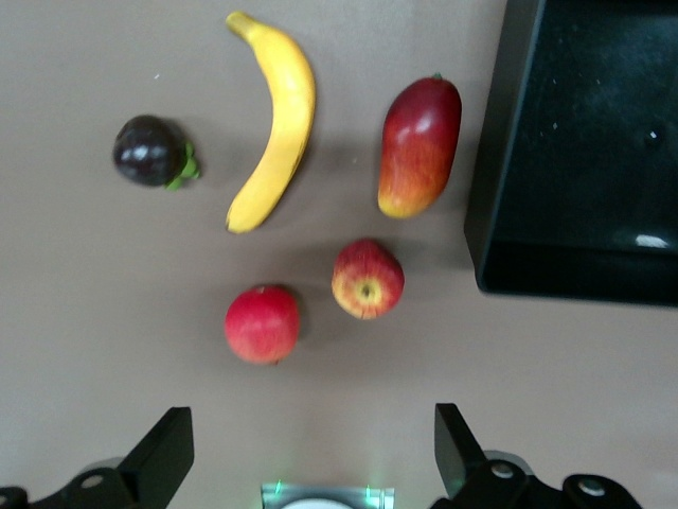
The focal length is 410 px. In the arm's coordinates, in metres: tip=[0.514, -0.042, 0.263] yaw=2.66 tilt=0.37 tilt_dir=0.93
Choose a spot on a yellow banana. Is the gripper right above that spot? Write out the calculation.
Yellow banana: pixel (281, 58)
Where the gripper would land: (347, 202)
Gap right in the image ≈ -0.051 m
Gap up in the image ≈ 0.129 m
Image right, in the arm's axes = (cos(yaw), sin(yaw)) = (cos(2.66), sin(2.66)) = (-0.886, 0.463)
Image up, in the arm's axes = (-sin(yaw), cos(yaw)) = (-0.463, -0.886)
Move = gap right × image right + gap up × image up = -0.051 × (-0.886, 0.463) + 0.129 × (-0.463, -0.886) = (-0.015, -0.138) m
New position = tip + move = (0.514, -0.042) + (-0.015, -0.138) = (0.499, -0.180) m
Distance to move = √((-0.015)² + (-0.138)²) = 0.139 m
Lined up (within 0.02 m)? 0.139 ≥ 0.02, so no
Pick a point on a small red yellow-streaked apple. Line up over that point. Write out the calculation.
Small red yellow-streaked apple: pixel (262, 317)
Where the gripper would land: (347, 202)
Gap right in the image ≈ -0.081 m
Gap up in the image ≈ -0.096 m
Image right, in the arm's axes = (cos(yaw), sin(yaw)) = (cos(2.66), sin(2.66)) = (-0.886, 0.463)
Image up, in the arm's axes = (-sin(yaw), cos(yaw)) = (-0.463, -0.886)
Move = gap right × image right + gap up × image up = -0.081 × (-0.886, 0.463) + (-0.096) × (-0.463, -0.886) = (0.116, 0.048) m
New position = tip + move = (0.514, -0.042) + (0.116, 0.048) = (0.630, 0.006) m
Distance to move = √(0.116² + 0.048²) = 0.126 m
Already lined up (within 0.02 m)? 0.126 ≥ 0.02, so no
